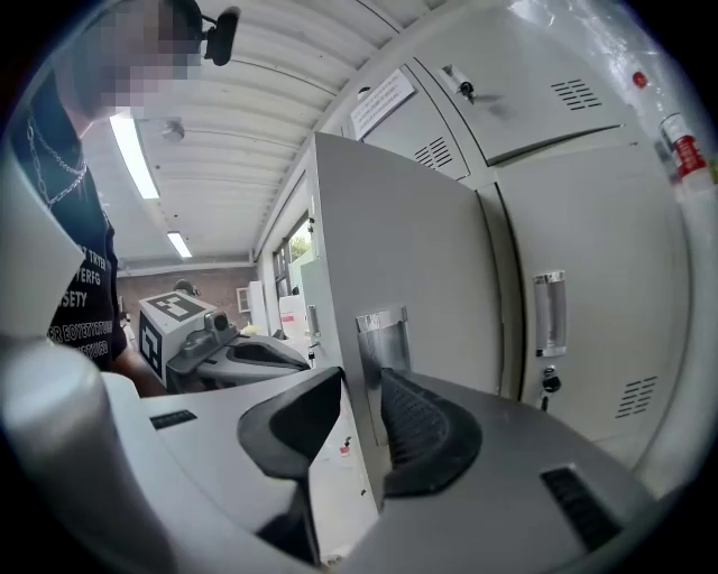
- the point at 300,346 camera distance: 1.75 metres
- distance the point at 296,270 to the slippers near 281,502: no slippers in this image
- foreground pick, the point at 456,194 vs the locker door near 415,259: the locker door near 415,259
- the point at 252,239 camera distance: 3.78 metres
